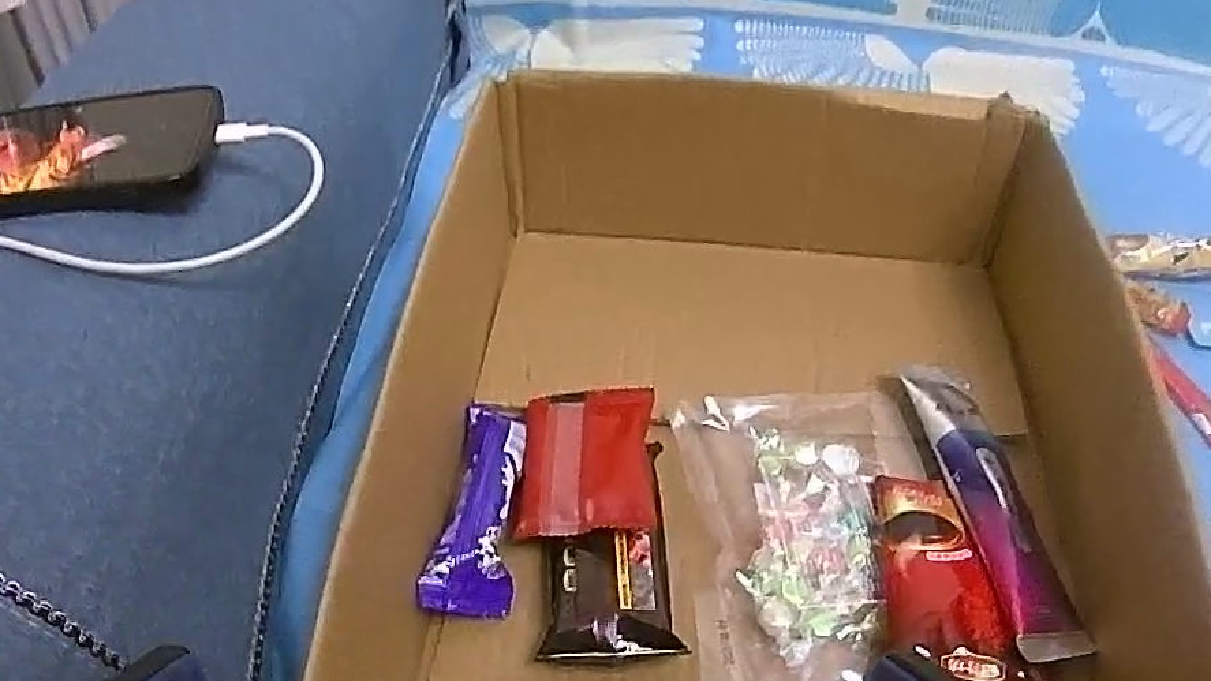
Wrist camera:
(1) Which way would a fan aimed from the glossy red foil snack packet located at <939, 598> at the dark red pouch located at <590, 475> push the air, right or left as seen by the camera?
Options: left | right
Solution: left
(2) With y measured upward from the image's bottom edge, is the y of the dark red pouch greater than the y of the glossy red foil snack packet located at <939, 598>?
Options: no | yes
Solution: yes
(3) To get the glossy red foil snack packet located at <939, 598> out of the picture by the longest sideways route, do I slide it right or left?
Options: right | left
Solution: left
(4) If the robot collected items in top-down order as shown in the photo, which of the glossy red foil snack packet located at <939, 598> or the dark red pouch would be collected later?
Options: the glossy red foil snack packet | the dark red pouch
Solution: the glossy red foil snack packet
